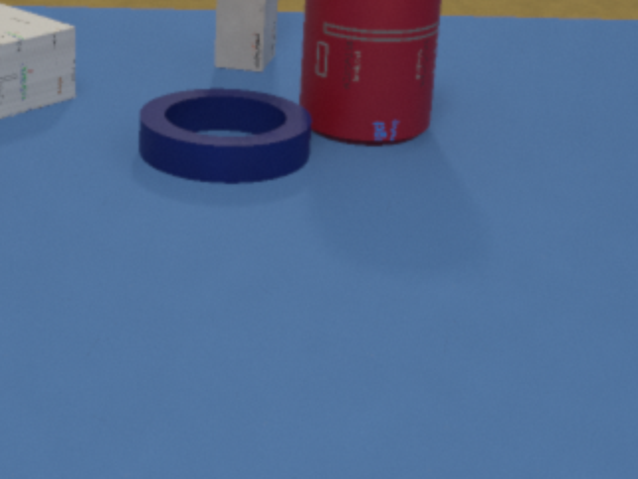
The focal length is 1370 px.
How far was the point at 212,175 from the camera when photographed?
2.636ft

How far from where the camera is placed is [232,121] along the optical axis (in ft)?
2.905

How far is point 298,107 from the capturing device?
2.838 ft

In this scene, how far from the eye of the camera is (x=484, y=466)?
1.807 ft

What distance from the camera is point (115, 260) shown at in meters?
0.702

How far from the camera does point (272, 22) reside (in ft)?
3.351

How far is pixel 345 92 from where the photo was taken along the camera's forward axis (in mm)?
859

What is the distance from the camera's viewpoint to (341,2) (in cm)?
83.8

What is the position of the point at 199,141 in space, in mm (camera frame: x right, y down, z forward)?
(-70, -58, 799)

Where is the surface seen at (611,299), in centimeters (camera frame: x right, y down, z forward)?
(14.7, 3.0, 69.4)

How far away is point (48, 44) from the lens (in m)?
0.896
